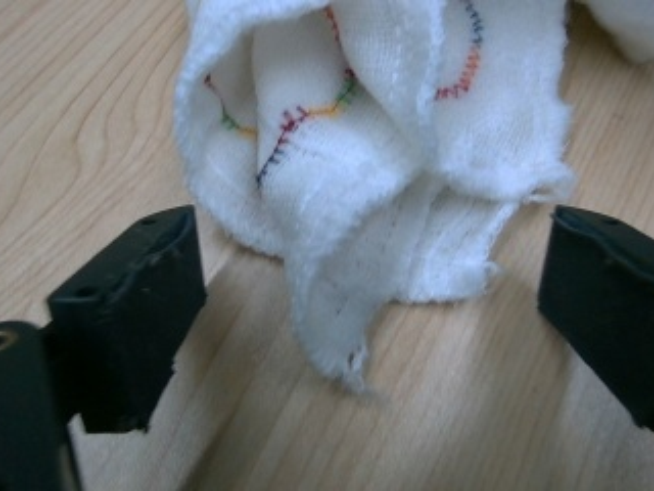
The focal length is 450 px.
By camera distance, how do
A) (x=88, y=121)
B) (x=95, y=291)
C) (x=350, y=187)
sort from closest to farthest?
(x=95, y=291), (x=350, y=187), (x=88, y=121)

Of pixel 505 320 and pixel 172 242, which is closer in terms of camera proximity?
pixel 172 242

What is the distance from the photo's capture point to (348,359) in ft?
0.30

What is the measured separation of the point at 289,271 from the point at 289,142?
2.7cm

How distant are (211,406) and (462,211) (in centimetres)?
7.0

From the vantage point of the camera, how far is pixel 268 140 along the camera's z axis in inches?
3.62

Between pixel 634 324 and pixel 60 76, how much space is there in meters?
0.15

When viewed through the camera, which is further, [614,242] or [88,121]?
[88,121]

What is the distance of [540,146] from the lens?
107mm

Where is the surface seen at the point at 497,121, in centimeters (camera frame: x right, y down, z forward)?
(4.1, -3.0, 10.6)

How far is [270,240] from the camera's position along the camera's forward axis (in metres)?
0.10

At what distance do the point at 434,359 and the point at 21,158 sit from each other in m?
0.12

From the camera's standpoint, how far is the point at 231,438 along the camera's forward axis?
89mm

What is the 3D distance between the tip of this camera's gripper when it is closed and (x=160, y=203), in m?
0.06

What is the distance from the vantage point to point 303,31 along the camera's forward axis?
0.09m

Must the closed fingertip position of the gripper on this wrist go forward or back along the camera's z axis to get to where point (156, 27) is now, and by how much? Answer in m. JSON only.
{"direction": "forward", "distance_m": 0.029}

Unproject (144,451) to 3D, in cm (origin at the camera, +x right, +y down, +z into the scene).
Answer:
(-3.6, 4.1, 8.9)

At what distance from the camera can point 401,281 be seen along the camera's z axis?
0.10 metres

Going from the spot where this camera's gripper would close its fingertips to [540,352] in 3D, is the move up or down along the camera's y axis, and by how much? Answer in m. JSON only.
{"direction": "down", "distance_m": 0.021}

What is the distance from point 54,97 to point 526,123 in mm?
130

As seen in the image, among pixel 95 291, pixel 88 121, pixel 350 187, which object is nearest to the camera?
pixel 95 291

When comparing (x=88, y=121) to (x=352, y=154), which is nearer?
(x=352, y=154)

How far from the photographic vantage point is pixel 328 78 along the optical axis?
0.09m

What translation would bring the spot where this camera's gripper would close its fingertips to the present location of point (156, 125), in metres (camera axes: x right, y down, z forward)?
(-0.061, -0.035, 0.013)

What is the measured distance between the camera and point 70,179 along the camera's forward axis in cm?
11.7

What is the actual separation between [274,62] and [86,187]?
61 millimetres

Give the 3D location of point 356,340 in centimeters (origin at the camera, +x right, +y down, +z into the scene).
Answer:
(0.6, 2.0, 9.4)
